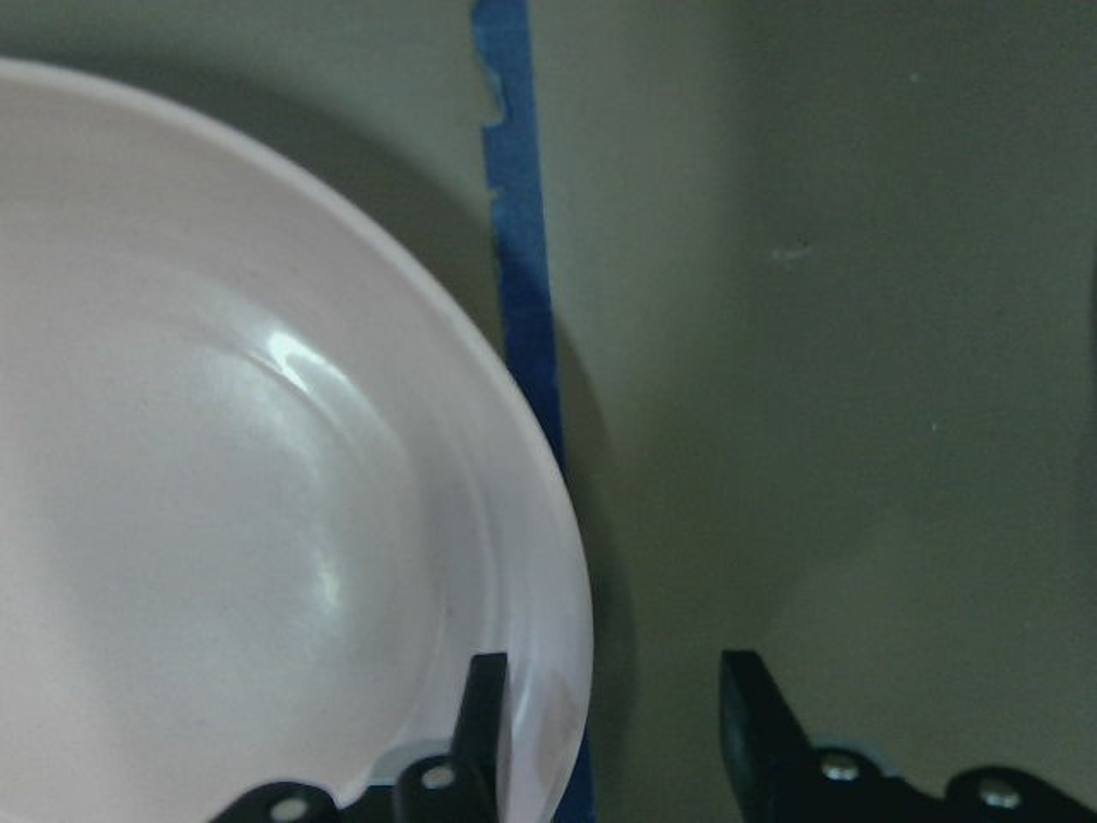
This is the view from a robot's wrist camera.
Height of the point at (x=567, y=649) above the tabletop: 0.6 in.
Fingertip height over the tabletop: 0.7 in.
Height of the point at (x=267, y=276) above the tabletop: 0.0 in.
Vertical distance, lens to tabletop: 6.0 in.
